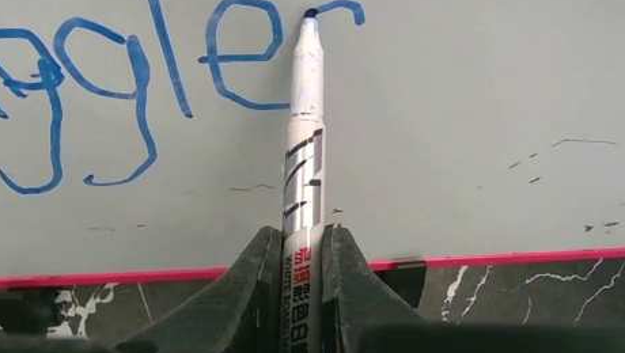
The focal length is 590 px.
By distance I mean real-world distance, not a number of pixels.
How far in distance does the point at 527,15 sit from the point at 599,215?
104 mm

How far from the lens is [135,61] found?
16.1 centimetres

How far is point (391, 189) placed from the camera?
206 mm

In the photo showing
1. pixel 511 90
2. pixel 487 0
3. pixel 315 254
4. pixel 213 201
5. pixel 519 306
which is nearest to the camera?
pixel 315 254

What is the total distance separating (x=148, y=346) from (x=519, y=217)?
17.9 centimetres

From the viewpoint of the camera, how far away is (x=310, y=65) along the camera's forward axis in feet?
0.490

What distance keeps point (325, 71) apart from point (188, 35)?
0.039 meters

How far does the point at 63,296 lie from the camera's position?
26.0cm

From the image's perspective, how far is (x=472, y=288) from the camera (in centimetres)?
28.3

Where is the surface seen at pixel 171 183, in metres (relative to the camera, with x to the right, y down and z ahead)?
(-0.046, 0.002, 0.198)

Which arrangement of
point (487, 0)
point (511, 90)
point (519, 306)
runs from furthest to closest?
point (519, 306)
point (511, 90)
point (487, 0)

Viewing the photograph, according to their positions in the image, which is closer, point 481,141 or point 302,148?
point 302,148

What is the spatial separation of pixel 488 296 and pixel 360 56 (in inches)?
6.60

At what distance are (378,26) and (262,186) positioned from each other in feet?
0.232

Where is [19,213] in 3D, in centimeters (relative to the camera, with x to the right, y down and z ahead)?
(-10.0, 1.3, 20.5)

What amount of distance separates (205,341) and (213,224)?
0.455 ft

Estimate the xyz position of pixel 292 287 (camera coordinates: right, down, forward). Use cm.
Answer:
(-0.4, 2.3, 12.6)

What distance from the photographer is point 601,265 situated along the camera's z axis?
29.2 cm

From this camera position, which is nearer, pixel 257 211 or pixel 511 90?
pixel 511 90

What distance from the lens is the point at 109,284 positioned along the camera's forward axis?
0.861 feet

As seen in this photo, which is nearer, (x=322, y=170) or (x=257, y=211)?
(x=322, y=170)

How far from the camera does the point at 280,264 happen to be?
12.5cm

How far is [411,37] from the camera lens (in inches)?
6.28
